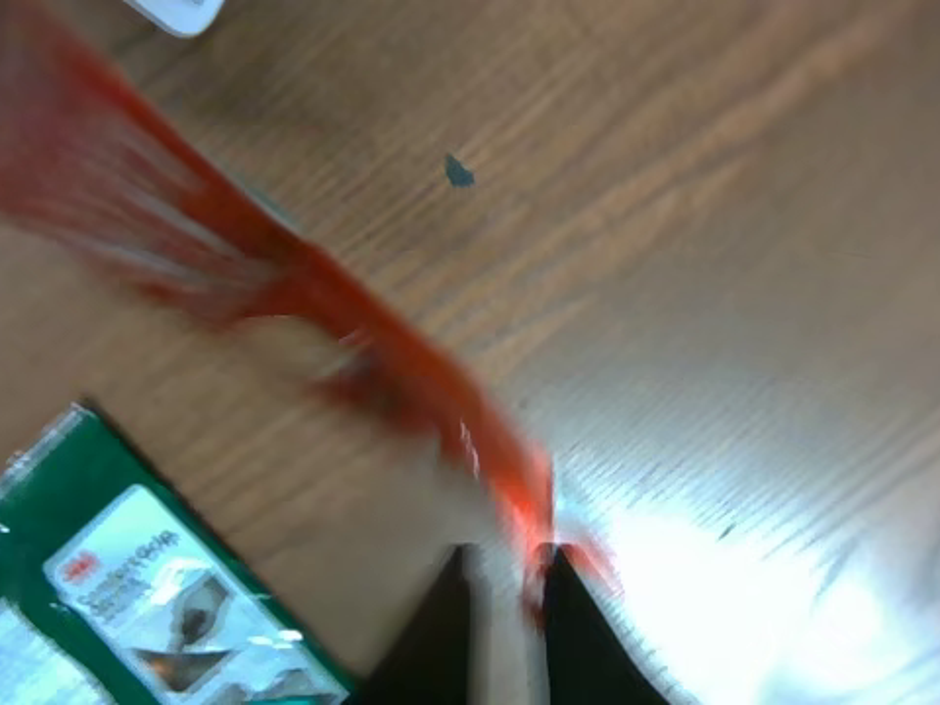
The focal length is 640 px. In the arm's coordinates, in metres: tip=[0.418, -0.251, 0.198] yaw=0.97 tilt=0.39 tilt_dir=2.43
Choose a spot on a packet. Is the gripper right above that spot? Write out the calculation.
Packet: at (75, 600)
Spot straight below the gripper: (479, 395)
Gap right in the picture: about -0.185 m
Gap up in the picture: about -0.094 m
Picture right, in the arm's axes = (cos(yaw), sin(yaw)) = (cos(0.97), sin(0.97)) = (0.565, 0.825)
Picture up, in the arm's axes = (-sin(yaw), cos(yaw)) = (-0.825, 0.565)
Move = gap right * picture right + gap up * picture up = -0.185 * (0.565, 0.825) + (-0.094) * (-0.825, 0.565) = (-0.027, -0.206) m
Target = tip + move = (0.418, -0.251) + (-0.027, -0.206) = (0.391, -0.457) m
Distance to move = sqrt((-0.027)^2 + (-0.206)^2) = 0.208 m
Lined up (within 0.02 m)? 0.208 >= 0.02, so no
